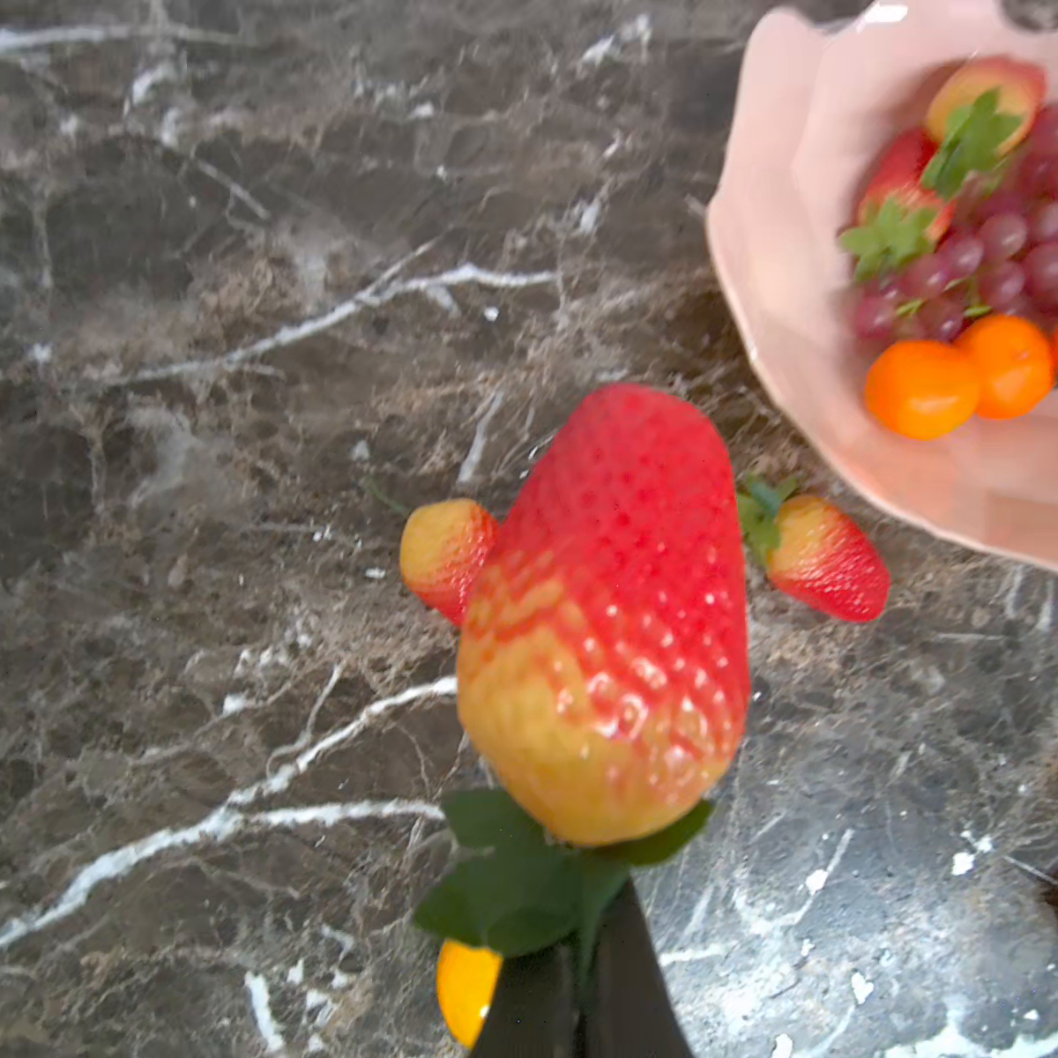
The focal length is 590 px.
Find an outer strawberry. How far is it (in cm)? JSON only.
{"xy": [603, 644], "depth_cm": 7.3}
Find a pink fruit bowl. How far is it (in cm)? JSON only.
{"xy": [1055, 487], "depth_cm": 24.9}
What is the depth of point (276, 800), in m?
0.226
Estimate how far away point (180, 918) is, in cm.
21.6
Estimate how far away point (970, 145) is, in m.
0.244
